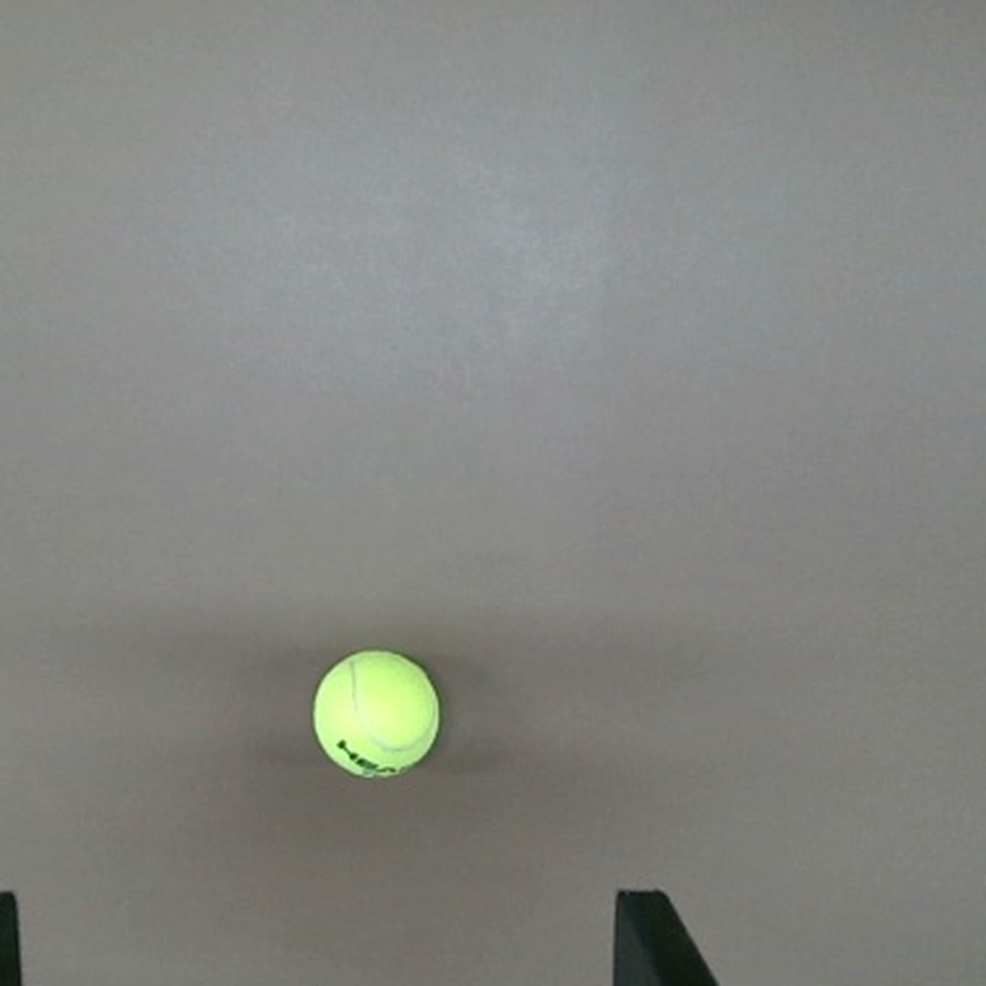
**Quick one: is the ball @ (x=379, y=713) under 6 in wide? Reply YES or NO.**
YES

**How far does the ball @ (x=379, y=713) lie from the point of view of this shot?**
around 50 cm

